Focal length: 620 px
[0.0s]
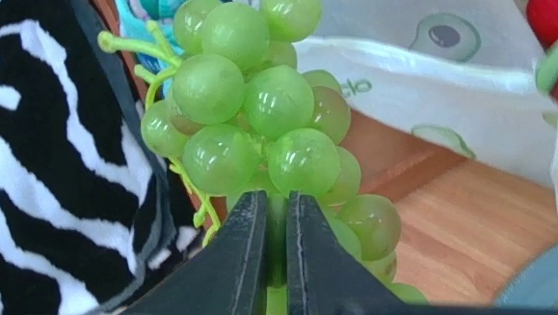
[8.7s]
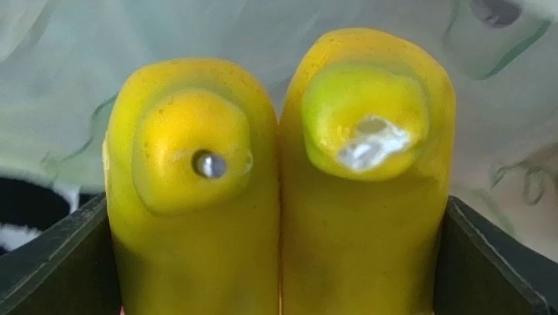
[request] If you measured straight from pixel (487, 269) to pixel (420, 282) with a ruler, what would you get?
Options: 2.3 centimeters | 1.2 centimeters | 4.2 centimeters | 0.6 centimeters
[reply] 2.3 centimeters
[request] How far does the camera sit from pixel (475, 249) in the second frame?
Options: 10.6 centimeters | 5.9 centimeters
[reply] 10.6 centimeters
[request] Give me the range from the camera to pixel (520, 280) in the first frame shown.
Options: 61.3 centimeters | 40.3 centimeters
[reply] 40.3 centimeters
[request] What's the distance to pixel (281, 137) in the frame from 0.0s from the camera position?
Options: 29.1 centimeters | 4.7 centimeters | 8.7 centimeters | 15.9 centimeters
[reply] 15.9 centimeters
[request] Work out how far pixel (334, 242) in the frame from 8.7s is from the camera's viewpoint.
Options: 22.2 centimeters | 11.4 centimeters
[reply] 11.4 centimeters
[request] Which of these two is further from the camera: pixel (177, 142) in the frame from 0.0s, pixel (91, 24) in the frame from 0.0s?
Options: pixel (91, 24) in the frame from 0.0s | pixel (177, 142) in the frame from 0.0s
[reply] pixel (91, 24) in the frame from 0.0s
